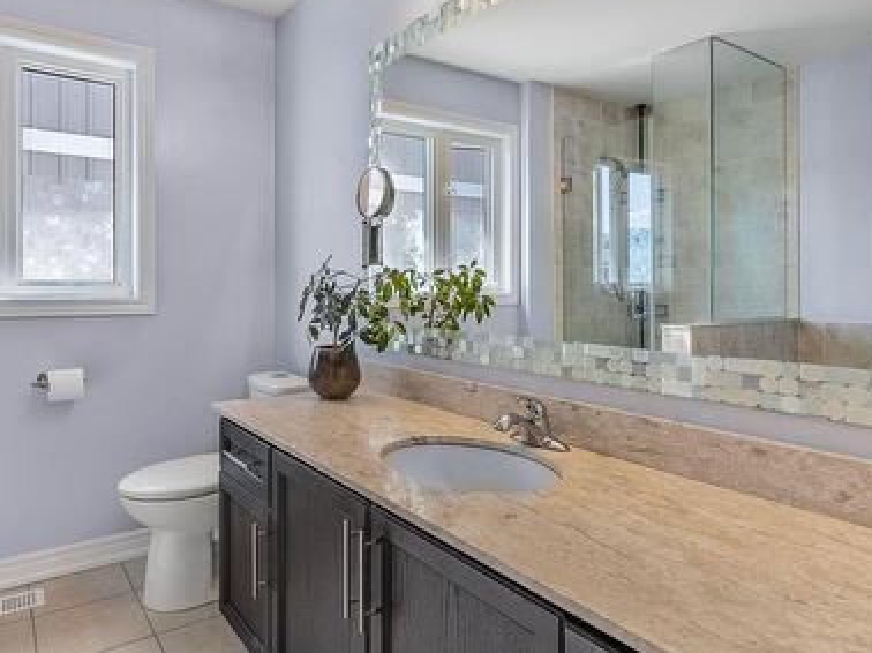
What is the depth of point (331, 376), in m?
1.94
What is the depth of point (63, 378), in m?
2.30
